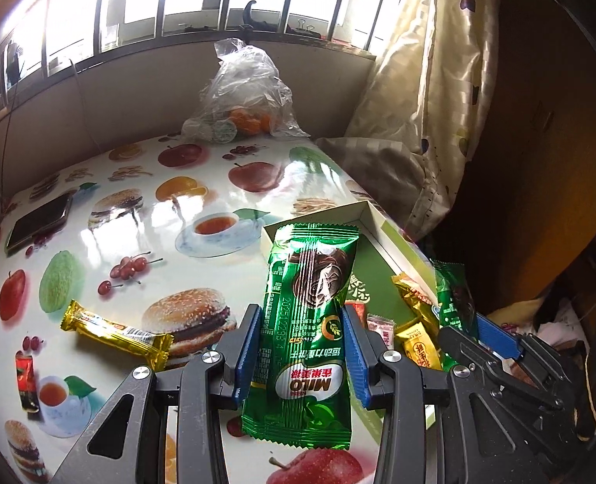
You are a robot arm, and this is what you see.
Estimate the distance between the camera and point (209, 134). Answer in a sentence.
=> The image puts point (209, 134) at a depth of 396 mm.
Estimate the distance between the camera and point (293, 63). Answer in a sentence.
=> The image puts point (293, 63) at a depth of 470 mm.
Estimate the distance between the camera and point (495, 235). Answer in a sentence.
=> The image puts point (495, 235) at a depth of 648 mm.
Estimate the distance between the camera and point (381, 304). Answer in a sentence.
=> The image puts point (381, 304) at a depth of 239 mm.
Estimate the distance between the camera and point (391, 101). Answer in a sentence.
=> The image puts point (391, 101) at a depth of 570 mm.
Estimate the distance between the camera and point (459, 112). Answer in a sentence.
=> The image puts point (459, 112) at a depth of 439 mm.
